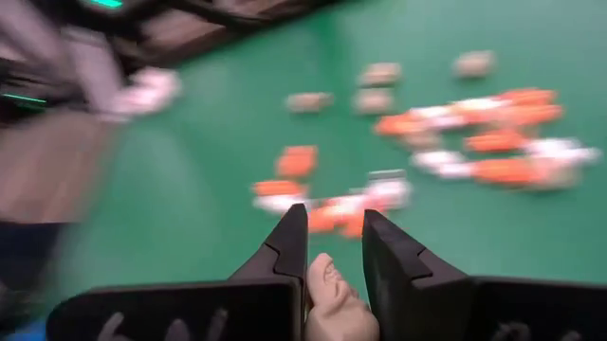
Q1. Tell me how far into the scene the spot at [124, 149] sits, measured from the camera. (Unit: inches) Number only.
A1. 16.8

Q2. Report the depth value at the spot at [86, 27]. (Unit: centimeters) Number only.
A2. 48.5

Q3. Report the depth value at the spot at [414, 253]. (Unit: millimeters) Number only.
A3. 72

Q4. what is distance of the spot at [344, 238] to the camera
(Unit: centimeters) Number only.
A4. 24.9

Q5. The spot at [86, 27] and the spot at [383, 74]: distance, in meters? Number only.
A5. 0.471

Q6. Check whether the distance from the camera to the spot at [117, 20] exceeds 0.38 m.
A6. Yep.

